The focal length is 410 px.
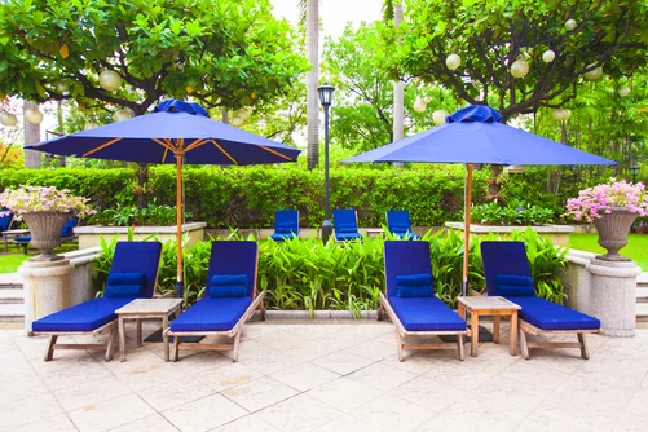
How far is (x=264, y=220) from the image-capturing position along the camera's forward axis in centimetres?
1138

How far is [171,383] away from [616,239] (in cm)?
538

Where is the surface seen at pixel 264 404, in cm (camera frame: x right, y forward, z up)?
(-49, 338, -156)

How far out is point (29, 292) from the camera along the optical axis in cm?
519

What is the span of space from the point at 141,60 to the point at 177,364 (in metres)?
5.45

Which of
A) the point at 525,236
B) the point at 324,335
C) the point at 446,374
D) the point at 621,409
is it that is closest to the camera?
the point at 621,409

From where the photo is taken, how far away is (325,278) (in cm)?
599

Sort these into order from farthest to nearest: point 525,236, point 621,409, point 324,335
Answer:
point 525,236, point 324,335, point 621,409

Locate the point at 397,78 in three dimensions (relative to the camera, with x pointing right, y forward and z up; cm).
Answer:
(189, 1034, 351)

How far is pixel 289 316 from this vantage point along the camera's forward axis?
5858mm

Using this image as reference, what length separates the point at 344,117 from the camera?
24450 millimetres

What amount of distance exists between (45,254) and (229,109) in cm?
544

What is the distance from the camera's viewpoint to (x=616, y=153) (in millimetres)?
17153

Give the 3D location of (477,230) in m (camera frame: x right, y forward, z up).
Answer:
(3.29, 8.60, -0.32)

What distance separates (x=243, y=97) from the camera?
861 cm

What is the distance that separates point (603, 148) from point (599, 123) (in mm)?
2920

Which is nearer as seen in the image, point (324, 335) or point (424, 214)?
point (324, 335)

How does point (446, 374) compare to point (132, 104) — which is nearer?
point (446, 374)

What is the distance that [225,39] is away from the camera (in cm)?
787

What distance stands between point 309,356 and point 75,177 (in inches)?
351

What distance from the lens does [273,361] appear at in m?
4.32

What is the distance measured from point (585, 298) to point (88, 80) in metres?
9.74

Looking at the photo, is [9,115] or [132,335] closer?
[132,335]
